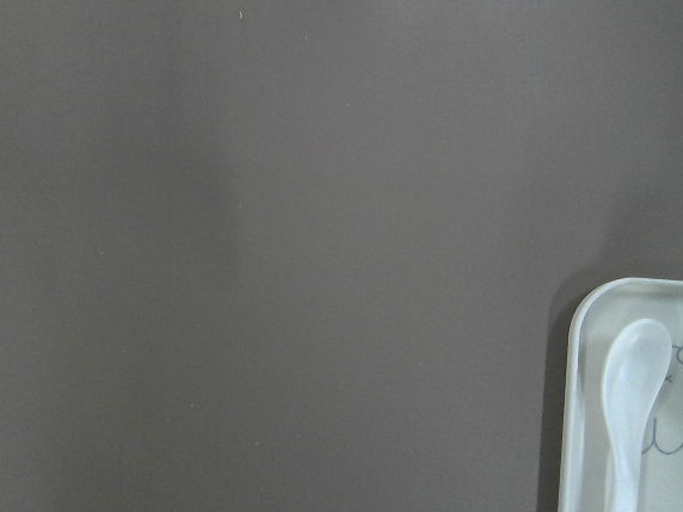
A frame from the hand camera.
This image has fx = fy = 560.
**Question:** depth from camera for the spot at [86, 301]
Answer in cm. Roughly is fine.
**Answer:** 28 centimeters

**Question:** The spot at [28, 467] nearer to the lens than the spot at [625, 173]? Reply YES or NO.
**Answer:** YES

**Question:** the camera and the spot at [17, 71] less than 20 centimeters apart? Reply YES or NO.
**Answer:** NO

**Question:** Depth to the spot at [164, 18], please. Answer in cm. Roughly is fine.
**Answer:** 29 centimeters

**Question:** What's the spatial distance between the spot at [17, 71] and the spot at [86, 301] (cm)? Roughly is fine.
**Answer:** 12 centimeters

